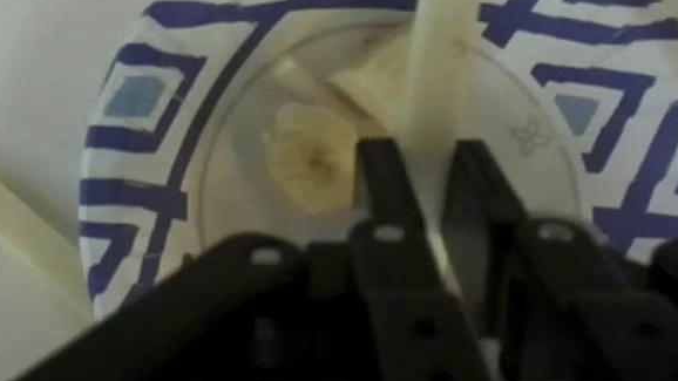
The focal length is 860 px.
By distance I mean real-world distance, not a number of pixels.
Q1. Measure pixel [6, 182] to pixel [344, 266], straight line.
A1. 12.2 cm

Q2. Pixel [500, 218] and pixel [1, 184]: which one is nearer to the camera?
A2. Pixel [500, 218]

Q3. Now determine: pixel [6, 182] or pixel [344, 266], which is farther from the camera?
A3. Pixel [6, 182]

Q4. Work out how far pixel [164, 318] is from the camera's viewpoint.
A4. 10.7 cm

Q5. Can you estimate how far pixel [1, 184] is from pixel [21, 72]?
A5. 3.0 cm

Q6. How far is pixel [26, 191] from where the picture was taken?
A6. 21.6 cm

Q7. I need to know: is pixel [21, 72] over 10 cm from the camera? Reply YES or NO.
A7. YES

